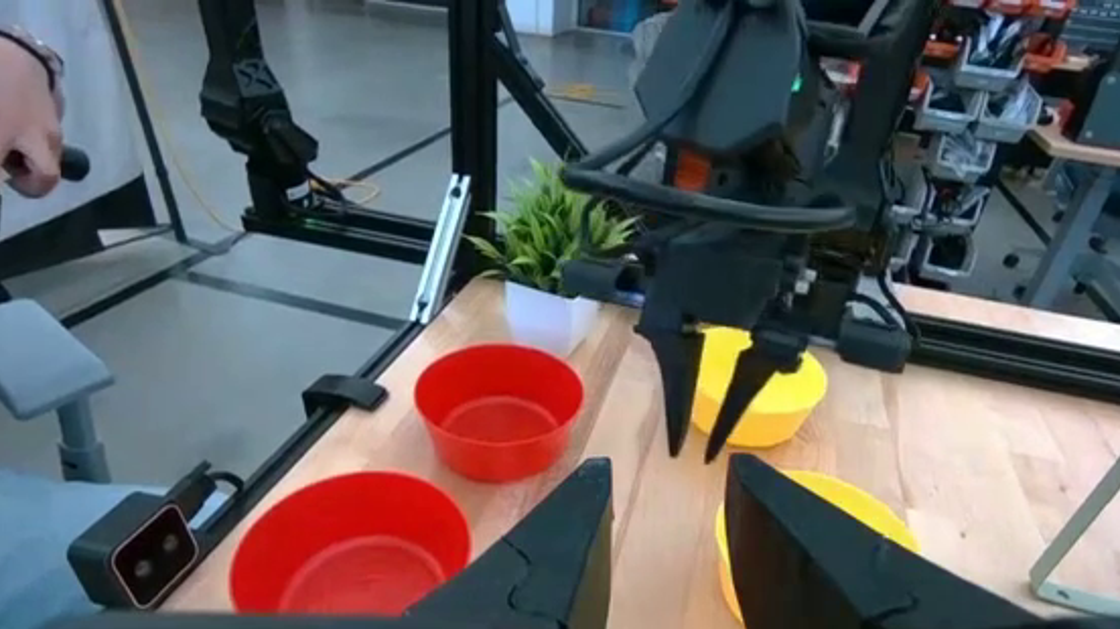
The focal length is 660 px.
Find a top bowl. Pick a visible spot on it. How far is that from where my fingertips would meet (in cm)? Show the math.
Where the fingertips would meet: pixel (664, 480), depth ≈ 10.9 cm
Top bowl: pixel (500, 392), depth ≈ 52.3 cm
Ahead = object depth - fingertip depth = 52.3 - 10.9 = 41.4 cm
Right of the fingertips ≈ -9.0 cm
Down from the fingertips ≈ 0.1 cm
Distance = √(ahead² + right² + down²) = √(41.4² + (-9.0)² + 0.1²) = 42.4 cm
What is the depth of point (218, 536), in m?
0.39
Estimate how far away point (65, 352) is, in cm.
79.1
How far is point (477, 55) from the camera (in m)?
0.57
